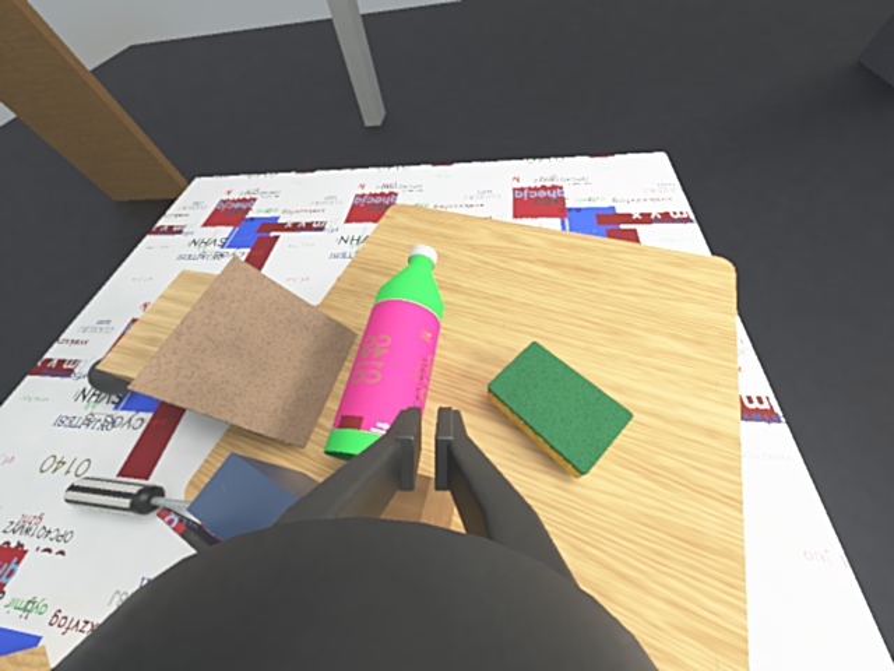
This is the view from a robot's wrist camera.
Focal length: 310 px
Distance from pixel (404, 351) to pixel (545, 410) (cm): 12
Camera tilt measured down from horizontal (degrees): 58
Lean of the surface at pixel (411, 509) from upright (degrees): 90
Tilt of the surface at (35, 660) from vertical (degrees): 0
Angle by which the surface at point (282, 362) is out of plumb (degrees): 35
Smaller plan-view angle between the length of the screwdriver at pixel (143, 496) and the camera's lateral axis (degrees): 6
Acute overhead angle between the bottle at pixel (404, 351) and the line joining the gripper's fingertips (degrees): 81
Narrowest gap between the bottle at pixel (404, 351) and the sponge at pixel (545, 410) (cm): 5
